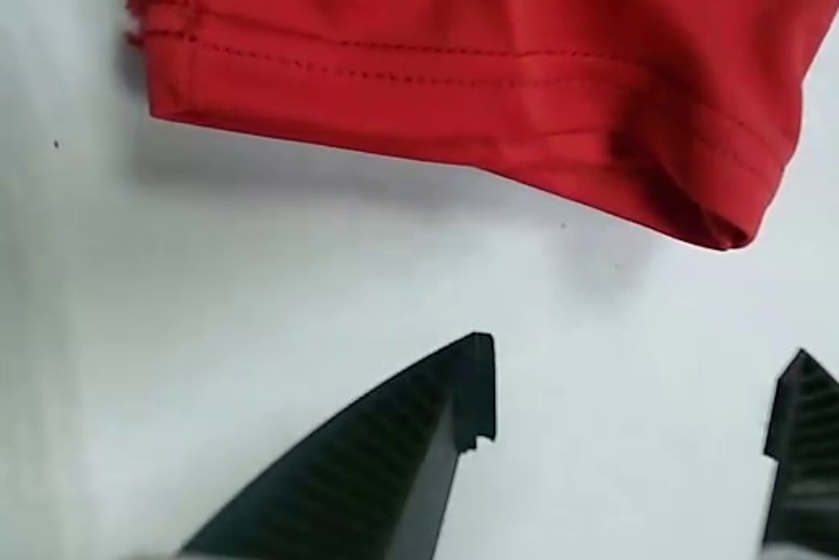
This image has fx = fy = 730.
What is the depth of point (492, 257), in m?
0.175
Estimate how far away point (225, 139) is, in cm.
15.5
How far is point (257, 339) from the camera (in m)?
0.165
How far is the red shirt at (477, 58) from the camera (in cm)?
14.3
